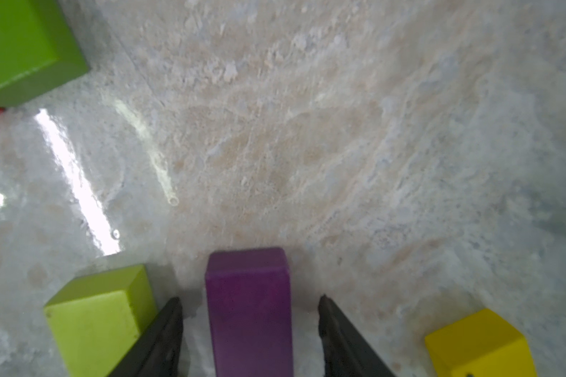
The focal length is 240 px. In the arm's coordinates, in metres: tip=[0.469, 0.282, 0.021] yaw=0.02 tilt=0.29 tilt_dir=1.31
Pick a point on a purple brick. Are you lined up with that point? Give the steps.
Purple brick: pixel (246, 277)
Going straight down, the gripper lands at: (255, 309)
Gap right in the picture ≈ -0.005 m
Gap up in the picture ≈ 0.021 m
Picture right, in the arm's axes = (cos(yaw), sin(yaw)) = (cos(0.02), sin(0.02)) = (1.000, 0.020)
Picture up, in the arm's axes = (-sin(yaw), cos(yaw)) = (-0.020, 1.000)
Move = gap right × picture right + gap up × picture up = -0.005 × (1.000, 0.020) + 0.021 × (-0.020, 1.000) = (-0.005, 0.021) m
Target = tip + move = (0.469, 0.282) + (-0.005, 0.021) = (0.464, 0.303) m
Length of the move = √((-0.005)² + 0.021²) = 0.022 m
Lined up (within 0.02 m)? 0.022 ≥ 0.02, so no
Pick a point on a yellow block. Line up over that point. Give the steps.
Yellow block: pixel (478, 350)
Going straight down, the gripper lands at: (255, 309)
Gap right in the picture ≈ 0.086 m
Gap up in the picture ≈ -0.013 m
Picture right, in the arm's axes = (cos(yaw), sin(yaw)) = (cos(0.02), sin(0.02)) = (1.000, 0.020)
Picture up, in the arm's axes = (-sin(yaw), cos(yaw)) = (-0.020, 1.000)
Move = gap right × picture right + gap up × picture up = 0.086 × (1.000, 0.020) + (-0.013) × (-0.020, 1.000) = (0.086, -0.011) m
Target = tip + move = (0.469, 0.282) + (0.086, -0.011) = (0.555, 0.271) m
Length of the move = √(0.086² + (-0.011)²) = 0.087 m
Lined up before moving (within 0.02 m)? 0.087 ≥ 0.02, so no
